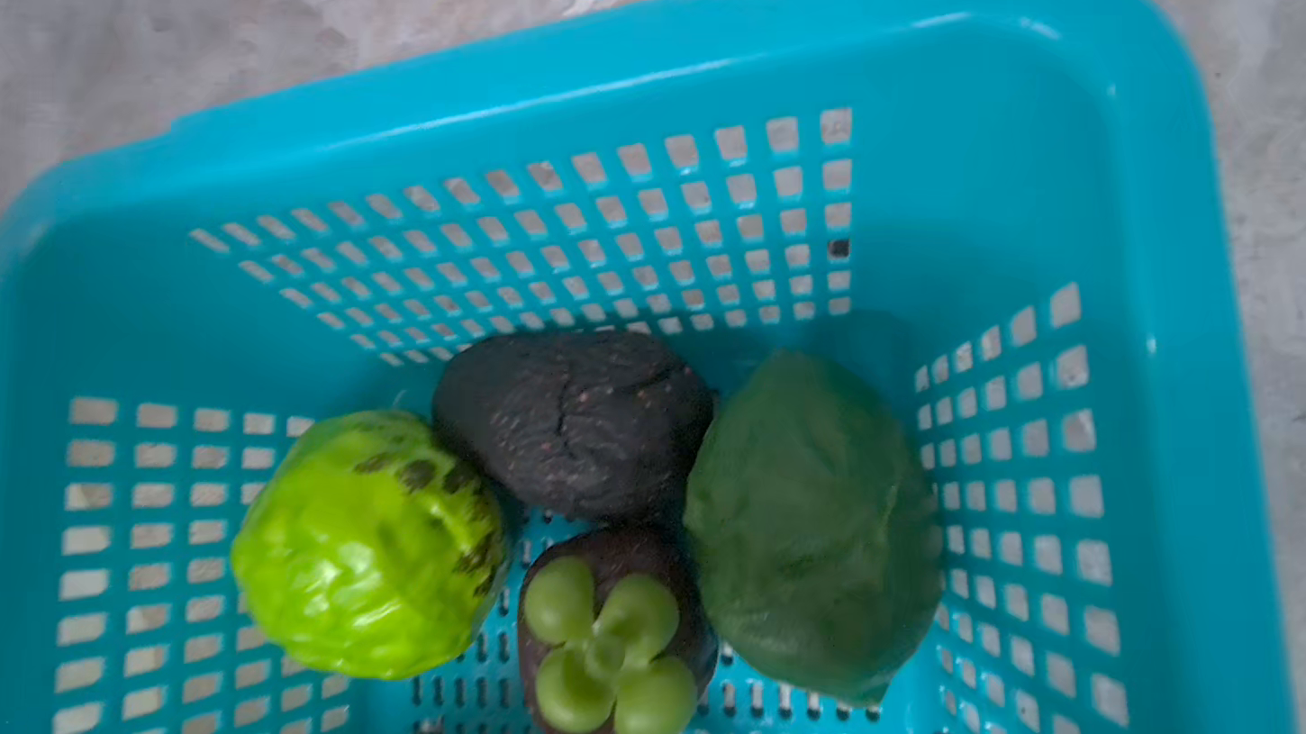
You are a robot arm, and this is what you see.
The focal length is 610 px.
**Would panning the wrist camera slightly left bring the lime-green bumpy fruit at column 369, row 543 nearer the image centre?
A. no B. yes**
B. yes

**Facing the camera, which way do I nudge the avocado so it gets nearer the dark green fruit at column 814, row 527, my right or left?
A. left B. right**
A. left

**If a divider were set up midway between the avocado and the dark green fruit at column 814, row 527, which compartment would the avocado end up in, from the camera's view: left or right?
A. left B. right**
A. left

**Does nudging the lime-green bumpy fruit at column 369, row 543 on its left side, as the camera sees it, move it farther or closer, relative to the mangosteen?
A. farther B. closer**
B. closer

